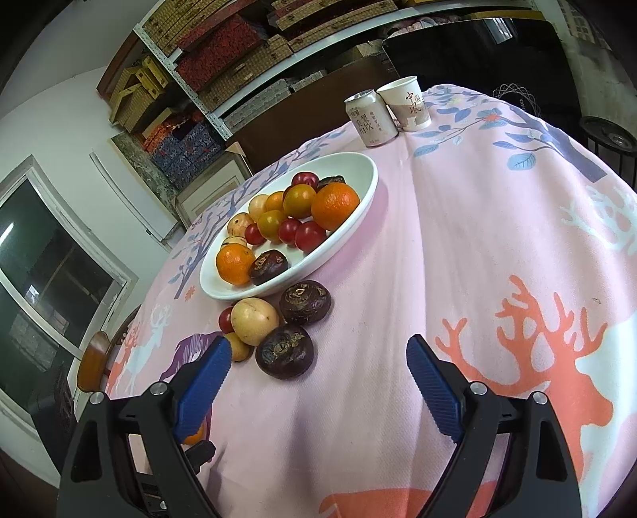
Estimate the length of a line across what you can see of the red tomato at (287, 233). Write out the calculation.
Actual size ≈ 2.8 cm
Edge pixels: (285, 243), (292, 218)
Size in the image = sqrt((292 - 285)^2 + (243 - 218)^2) = 26 px
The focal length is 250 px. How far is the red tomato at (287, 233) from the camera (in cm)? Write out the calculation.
Depth = focal length * actual size / size in the image = 250 * 2.8 / 26 = 26.9 cm
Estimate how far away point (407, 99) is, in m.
0.285
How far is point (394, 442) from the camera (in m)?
0.102
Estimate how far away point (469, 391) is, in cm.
6.5
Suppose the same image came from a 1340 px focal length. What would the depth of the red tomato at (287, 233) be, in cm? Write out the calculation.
Depth = focal length * actual size / size in the image = 1340 * 2.8 / 26 = 144.3 cm
